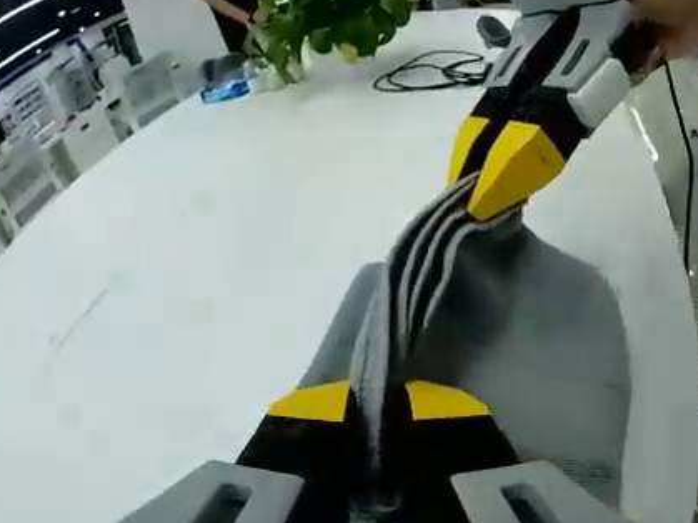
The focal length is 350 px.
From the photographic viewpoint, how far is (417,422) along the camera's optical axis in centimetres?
8.4

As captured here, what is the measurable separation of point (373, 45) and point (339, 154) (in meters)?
0.303

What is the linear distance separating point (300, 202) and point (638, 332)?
1.142 feet

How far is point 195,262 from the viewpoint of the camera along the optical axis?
356 mm

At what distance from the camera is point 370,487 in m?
0.088

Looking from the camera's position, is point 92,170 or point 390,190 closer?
point 390,190

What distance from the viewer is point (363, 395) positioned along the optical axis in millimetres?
104

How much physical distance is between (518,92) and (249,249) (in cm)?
28.4

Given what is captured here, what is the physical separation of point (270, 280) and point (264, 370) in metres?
0.090

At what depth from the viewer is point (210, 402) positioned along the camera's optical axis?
0.234m

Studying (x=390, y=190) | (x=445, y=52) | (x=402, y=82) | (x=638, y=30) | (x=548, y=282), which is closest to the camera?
(x=638, y=30)

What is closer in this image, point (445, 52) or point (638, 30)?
point (638, 30)

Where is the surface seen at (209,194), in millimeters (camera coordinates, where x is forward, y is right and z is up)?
(455, -195, 88)

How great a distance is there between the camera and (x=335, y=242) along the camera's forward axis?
0.327 metres

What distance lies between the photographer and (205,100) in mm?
843

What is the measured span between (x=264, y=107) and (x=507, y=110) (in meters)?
0.642

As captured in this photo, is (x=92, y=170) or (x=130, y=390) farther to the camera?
(x=92, y=170)

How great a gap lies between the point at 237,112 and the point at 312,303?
23.47 inches

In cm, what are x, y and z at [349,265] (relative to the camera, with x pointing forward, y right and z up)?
(30.2, 0.0, -0.4)

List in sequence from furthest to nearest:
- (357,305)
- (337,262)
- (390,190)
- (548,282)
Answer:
(390,190)
(337,262)
(357,305)
(548,282)

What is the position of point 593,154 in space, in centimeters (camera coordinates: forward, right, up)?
(33.6, 29.3, 12.4)

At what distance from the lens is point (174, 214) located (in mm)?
443

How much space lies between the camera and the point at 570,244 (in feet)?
0.847
